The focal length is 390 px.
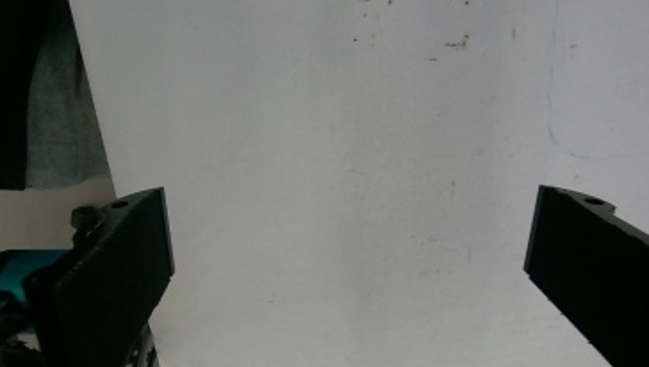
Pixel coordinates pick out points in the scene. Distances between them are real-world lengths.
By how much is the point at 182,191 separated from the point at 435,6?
0.676 feet

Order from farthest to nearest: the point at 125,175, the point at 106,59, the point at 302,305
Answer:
1. the point at 302,305
2. the point at 125,175
3. the point at 106,59

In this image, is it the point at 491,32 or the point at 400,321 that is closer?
the point at 491,32

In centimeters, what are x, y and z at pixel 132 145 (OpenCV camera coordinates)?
(-13.2, -2.6, 25.9)

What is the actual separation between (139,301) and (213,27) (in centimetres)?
20.4

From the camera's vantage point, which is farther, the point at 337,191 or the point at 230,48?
the point at 337,191

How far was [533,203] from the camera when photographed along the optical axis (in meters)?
0.28

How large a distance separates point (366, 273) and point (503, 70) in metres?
0.17

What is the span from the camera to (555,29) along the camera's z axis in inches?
9.66

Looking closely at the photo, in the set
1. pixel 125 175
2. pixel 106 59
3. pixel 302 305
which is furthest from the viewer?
pixel 302 305

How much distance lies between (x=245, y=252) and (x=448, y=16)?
0.21 m

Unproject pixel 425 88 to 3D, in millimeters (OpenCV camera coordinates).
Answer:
(65, -62, 253)

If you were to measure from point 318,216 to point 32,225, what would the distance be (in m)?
1.03

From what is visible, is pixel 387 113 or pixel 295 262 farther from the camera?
pixel 295 262

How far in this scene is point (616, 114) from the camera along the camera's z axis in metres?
0.26

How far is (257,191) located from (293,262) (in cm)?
6.1

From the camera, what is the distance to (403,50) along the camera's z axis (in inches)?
9.68

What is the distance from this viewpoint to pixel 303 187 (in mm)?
271

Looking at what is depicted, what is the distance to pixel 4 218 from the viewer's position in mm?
969

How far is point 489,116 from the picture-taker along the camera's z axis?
0.854ft

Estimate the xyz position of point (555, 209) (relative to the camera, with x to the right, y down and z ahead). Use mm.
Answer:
(53, 6, 92)

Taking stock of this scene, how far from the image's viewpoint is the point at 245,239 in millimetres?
282

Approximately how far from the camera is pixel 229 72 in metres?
0.25
